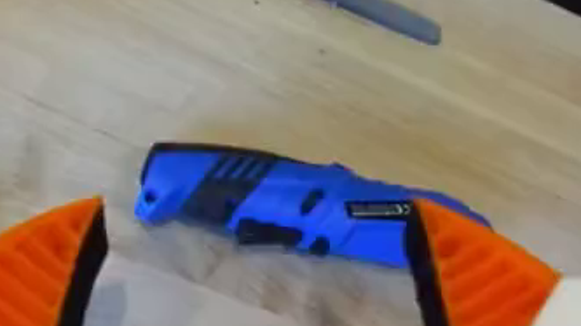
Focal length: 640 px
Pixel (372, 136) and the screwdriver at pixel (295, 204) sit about 10.6cm from each other.
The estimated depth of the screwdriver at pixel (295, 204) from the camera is 33.0cm.
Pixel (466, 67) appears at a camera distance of 46.9cm.
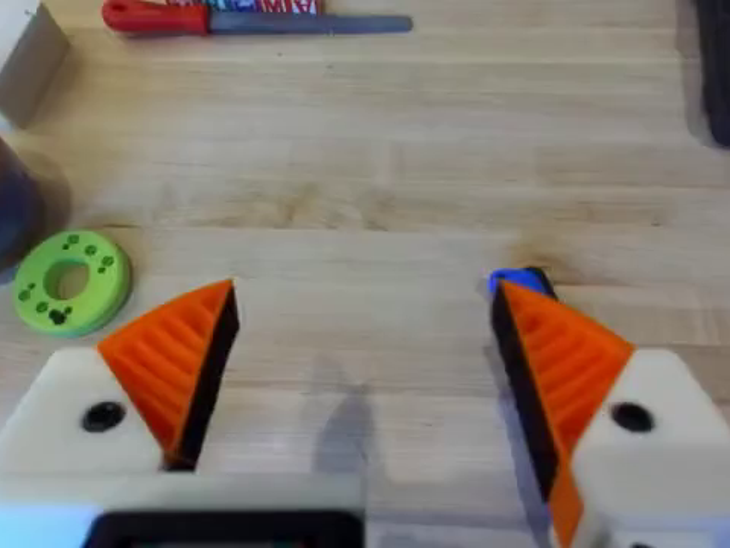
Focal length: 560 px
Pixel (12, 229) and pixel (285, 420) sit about 26.9cm from each other.
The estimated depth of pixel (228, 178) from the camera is 49.7cm.
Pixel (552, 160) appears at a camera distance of 49.5cm.
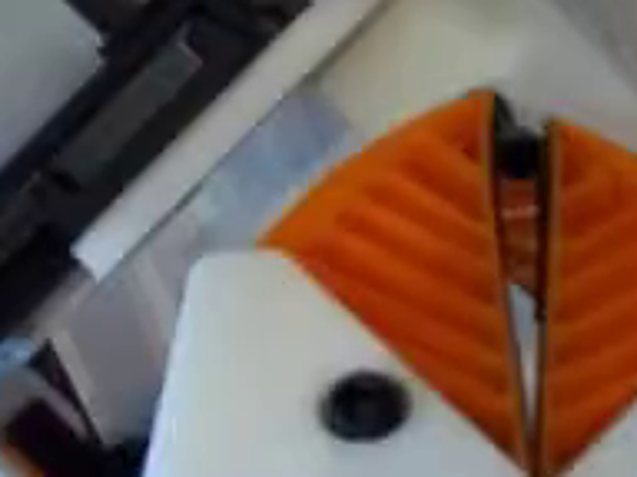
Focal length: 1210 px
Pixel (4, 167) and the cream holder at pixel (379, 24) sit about 6.6cm from each other.
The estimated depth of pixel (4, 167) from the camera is 21.0cm.
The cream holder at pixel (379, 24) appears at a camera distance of 20.4cm.
